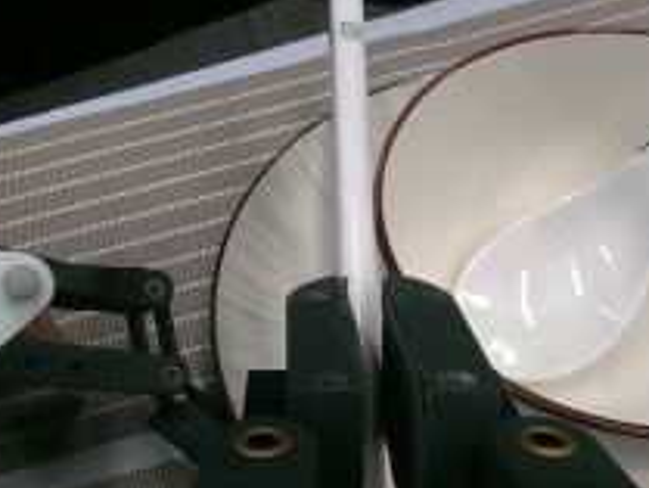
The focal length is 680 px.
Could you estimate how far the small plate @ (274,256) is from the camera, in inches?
8.5 in
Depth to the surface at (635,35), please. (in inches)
7.3 in
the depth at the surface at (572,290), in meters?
0.181 m
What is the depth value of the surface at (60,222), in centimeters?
25.8 cm
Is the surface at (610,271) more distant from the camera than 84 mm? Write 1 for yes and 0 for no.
1
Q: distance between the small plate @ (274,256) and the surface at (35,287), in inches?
4.8 in
